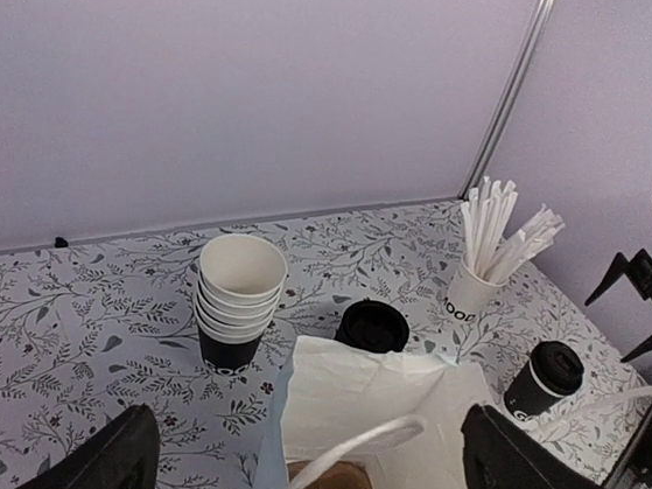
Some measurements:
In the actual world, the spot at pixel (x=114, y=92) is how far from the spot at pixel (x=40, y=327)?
13.4 inches.
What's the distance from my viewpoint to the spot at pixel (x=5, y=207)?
18.8 inches.
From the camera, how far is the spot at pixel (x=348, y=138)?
29.4 inches.
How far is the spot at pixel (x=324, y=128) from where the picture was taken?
27.7 inches.
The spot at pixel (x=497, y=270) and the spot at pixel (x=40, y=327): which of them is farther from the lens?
The spot at pixel (x=497, y=270).
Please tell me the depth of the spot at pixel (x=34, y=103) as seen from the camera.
16.4 inches.
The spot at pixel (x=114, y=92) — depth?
18.7 inches.
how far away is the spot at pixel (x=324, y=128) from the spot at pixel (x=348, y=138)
2.4 inches.
